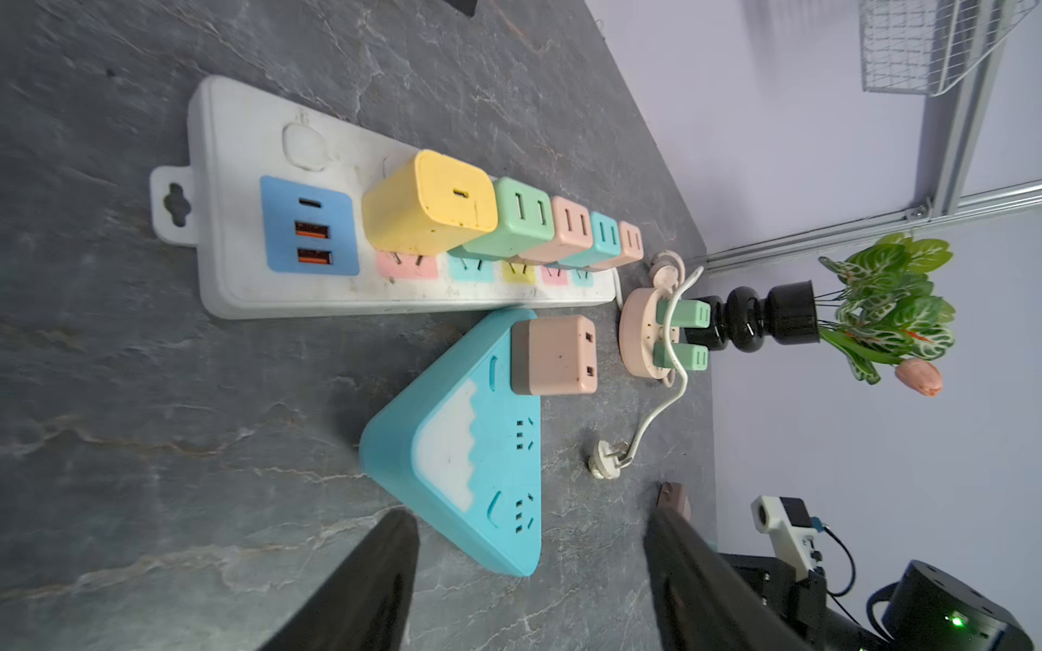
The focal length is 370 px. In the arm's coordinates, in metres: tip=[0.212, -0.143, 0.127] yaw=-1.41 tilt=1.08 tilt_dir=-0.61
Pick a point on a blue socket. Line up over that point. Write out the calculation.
Blue socket: at (468, 450)
Going straight down, the gripper lands at: (324, 479)
Offset right in the picture ≈ 0.044 m
Offset up in the picture ≈ 0.011 m
Picture right, in the arm's axes = (cos(yaw), sin(yaw)) = (cos(-1.41), sin(-1.41)) = (0.160, -0.987)
Picture up, in the arm's axes = (-sin(yaw), cos(yaw)) = (0.987, 0.160)
Move = offset right × picture right + offset up × picture up = 0.044 × (0.160, -0.987) + 0.011 × (0.987, 0.160) = (0.018, -0.042) m
Goal = tip + move = (0.212, -0.143) + (0.018, -0.042) = (0.230, -0.185) m
Length of the move = √(0.018² + (-0.042)²) = 0.046 m
Lined up to begin with (within 0.02 m)? 0.046 ≥ 0.02, so no
